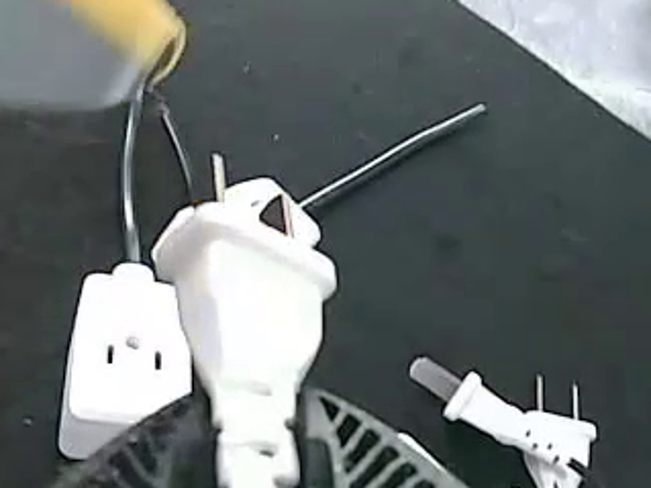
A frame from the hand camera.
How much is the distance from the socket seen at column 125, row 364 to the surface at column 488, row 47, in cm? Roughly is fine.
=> 25
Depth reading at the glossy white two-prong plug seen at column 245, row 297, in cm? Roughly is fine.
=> 12
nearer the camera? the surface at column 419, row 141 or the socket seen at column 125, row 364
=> socket seen at column 125, row 364
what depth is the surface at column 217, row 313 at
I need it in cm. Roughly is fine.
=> 11
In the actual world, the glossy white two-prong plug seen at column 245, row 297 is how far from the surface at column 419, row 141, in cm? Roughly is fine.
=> 23
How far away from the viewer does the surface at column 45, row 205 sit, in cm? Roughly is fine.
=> 26
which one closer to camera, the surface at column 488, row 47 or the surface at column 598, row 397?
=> surface at column 598, row 397
